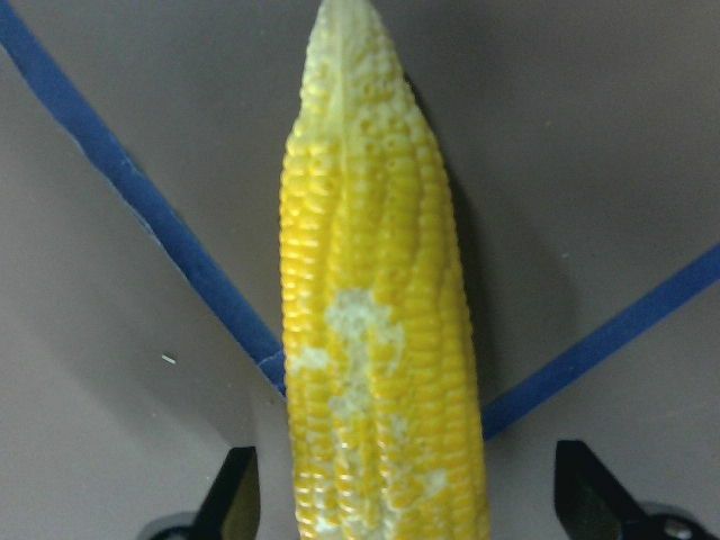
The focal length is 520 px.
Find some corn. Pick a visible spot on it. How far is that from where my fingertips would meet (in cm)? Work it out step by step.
Where the fingertips would meet: at (403, 459), depth ~ 16.0 cm
Corn: at (378, 336), depth ~ 11.5 cm
Ahead = object depth - fingertip depth = 11.5 - 16.0 = -4.5 cm
Right of the fingertips ~ -0.9 cm
Down from the fingertips ~ -4.3 cm
Total distance = sqrt(ahead**2 + right**2 + down**2) = sqrt((-4.5)**2 + (-0.9)**2 + (-4.3)**2) = 6.3 cm
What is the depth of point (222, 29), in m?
0.145
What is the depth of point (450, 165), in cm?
15.3
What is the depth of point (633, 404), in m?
0.167
